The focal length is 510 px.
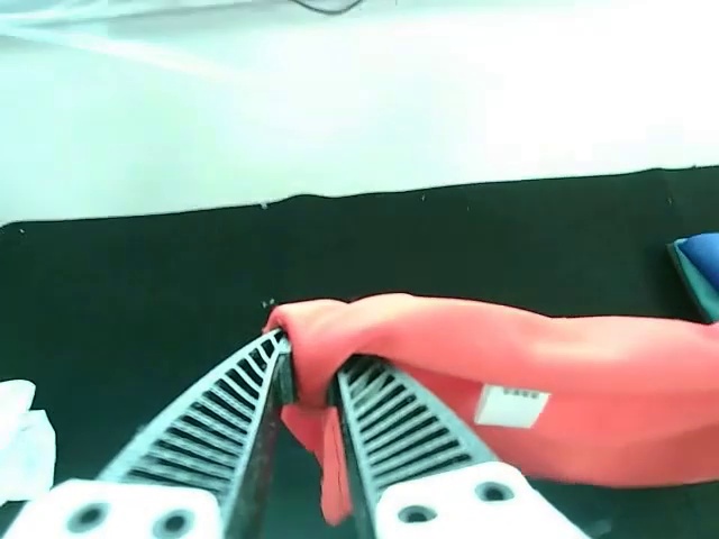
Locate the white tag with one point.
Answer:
[511, 405]

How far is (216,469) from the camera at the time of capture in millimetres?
84

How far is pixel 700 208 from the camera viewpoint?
0.573 m

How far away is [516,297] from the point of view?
526 millimetres

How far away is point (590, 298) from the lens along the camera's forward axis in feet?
1.698

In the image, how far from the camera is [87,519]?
71mm

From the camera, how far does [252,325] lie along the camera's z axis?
1.763 ft

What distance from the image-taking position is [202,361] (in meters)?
0.518
